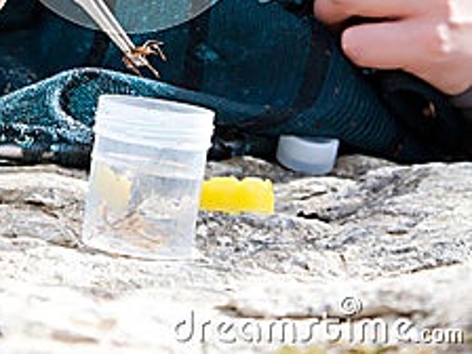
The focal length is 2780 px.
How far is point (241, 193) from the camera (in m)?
1.22
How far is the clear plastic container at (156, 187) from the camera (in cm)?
114.6
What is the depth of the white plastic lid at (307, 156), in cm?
133.3
